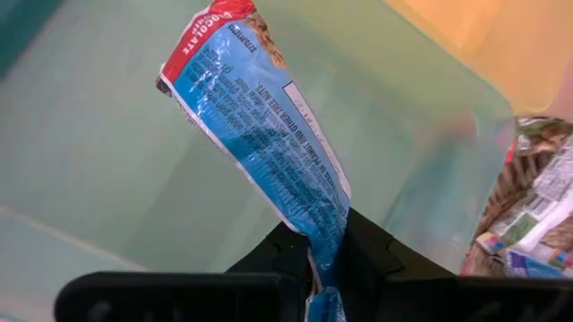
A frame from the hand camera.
[request] Find the real distance, not the image one, between the spot at pixel (225, 136) and the blue granola bar seen at (260, 126). Give it in metres.
[reply] roughly 0.009 m
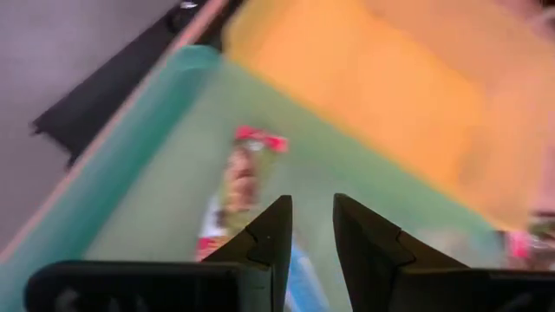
[request] Find the real distance, not the image one, between the red-orange bar seen at (238, 187) and the spot at pixel (393, 129). Give it in metres.
[reply] roughly 0.164 m
